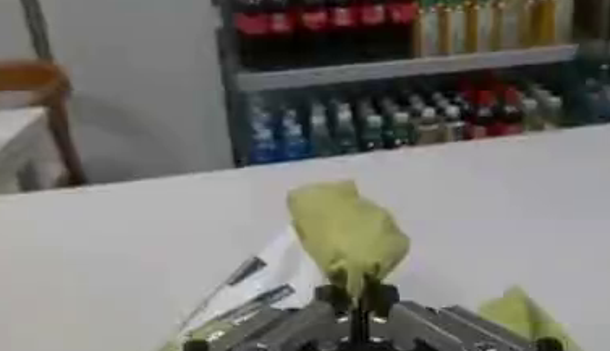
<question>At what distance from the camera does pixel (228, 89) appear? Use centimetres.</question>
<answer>122.8 centimetres</answer>
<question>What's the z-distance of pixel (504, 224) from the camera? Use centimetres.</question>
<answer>47.4 centimetres</answer>
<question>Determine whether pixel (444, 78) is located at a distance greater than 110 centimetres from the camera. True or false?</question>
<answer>True</answer>
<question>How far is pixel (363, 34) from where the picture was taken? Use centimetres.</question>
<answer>134.0 centimetres</answer>
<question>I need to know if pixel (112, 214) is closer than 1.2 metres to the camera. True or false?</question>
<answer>True</answer>
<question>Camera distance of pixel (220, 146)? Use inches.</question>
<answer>78.4 inches</answer>
